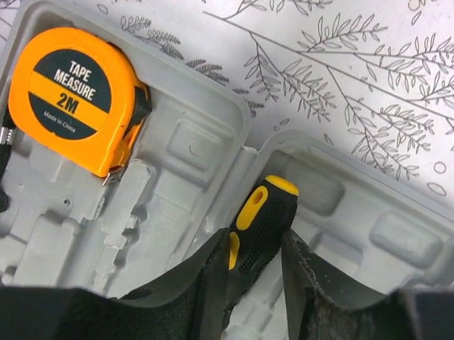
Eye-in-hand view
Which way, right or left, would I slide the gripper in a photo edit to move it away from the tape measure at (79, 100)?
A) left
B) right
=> B) right
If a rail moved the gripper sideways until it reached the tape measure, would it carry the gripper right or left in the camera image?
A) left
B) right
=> A) left
